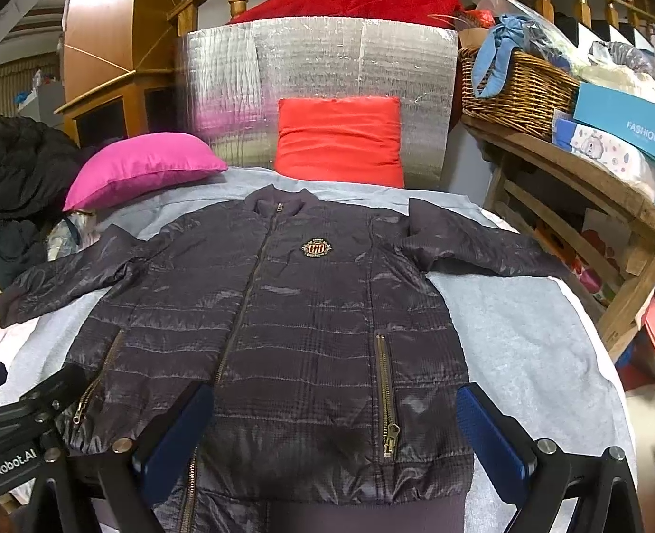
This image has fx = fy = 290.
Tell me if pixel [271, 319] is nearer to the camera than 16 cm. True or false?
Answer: False.
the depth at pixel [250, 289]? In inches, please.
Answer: 15.1 in.
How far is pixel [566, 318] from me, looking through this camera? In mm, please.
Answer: 355 mm.
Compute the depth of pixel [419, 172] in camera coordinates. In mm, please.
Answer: 1047 mm.
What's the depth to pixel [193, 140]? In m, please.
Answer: 0.632 m.
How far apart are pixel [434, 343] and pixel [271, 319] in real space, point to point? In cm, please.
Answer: 19.0 cm.
